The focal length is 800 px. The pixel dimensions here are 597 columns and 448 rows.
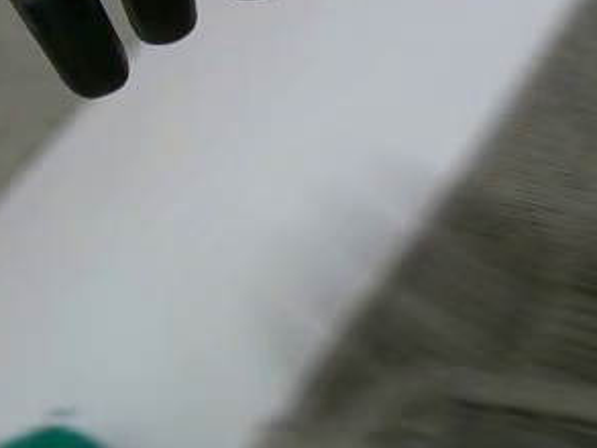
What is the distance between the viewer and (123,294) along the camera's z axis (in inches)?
15.42

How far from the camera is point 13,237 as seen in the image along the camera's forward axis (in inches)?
21.05

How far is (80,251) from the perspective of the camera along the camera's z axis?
1.483ft

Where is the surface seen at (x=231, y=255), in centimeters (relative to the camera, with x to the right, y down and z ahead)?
(-2.8, 1.4, 34.7)

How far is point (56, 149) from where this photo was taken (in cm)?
58.0

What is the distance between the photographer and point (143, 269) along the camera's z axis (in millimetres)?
391

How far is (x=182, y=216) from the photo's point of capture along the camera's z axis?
1.294ft

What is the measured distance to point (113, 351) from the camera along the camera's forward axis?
366mm

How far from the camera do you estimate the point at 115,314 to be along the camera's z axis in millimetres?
384

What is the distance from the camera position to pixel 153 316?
36.1 cm

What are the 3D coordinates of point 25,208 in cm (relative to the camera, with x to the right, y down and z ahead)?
(-17.6, -0.9, 55.1)

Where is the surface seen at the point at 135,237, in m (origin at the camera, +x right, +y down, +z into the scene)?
(-0.080, 0.007, 0.416)
